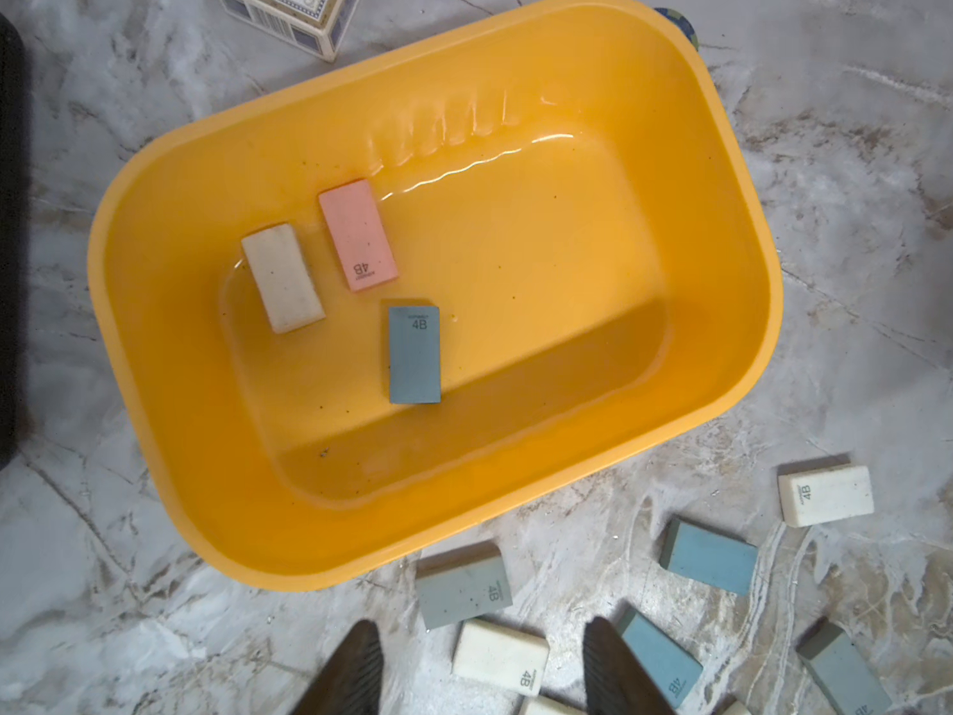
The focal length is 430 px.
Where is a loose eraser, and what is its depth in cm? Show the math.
Pixel: (499, 657)
Opposite edges: (457, 644), (544, 668)
Size in the image = √((544 − 457)² + (668 − 644)²) = 90 px
Physical size ≈ 4.4 cm
Depth = focal length × physical size ÷ size in the image = 430 × 4.4 ÷ 90 = 21.0 cm
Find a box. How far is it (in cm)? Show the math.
Pixel: (156, 369)
Opposite edges: (126, 405), (748, 172)
Size in the image = √((748 − 126)² + (405 − 172)²) = 664 px
Physical size ≈ 23.9 cm
Depth = focal length × physical size ÷ size in the image = 430 × 23.9 ÷ 664 = 15.5 cm
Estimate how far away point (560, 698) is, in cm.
22.0
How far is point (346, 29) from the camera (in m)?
0.223
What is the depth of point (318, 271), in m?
0.214
